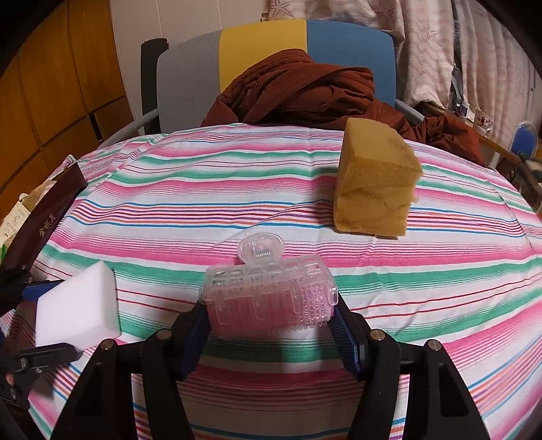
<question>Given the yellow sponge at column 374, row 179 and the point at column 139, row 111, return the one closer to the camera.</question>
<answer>yellow sponge at column 374, row 179</answer>
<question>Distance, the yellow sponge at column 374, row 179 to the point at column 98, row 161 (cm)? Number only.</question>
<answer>55.0</answer>
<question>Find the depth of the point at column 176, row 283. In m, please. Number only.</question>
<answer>0.132</answer>
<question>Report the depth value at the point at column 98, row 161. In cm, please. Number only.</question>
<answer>34.6</answer>
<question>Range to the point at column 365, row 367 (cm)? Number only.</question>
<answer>6.0</answer>
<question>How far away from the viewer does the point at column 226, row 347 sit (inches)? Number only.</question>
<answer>4.0</answer>
